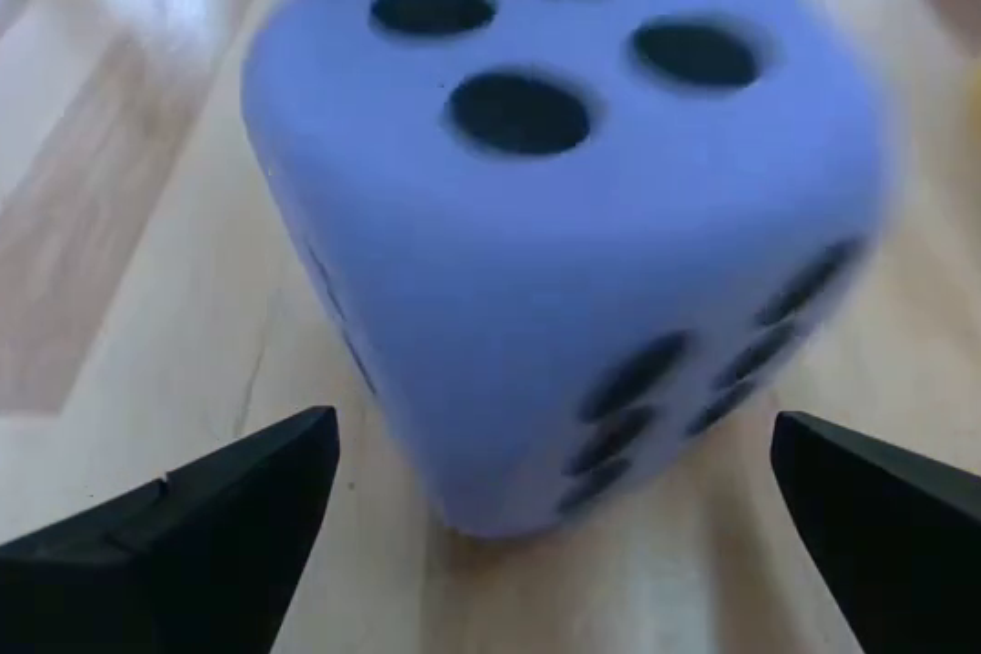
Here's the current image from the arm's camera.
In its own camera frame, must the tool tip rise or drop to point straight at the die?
Up

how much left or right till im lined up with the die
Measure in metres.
0.007 m left

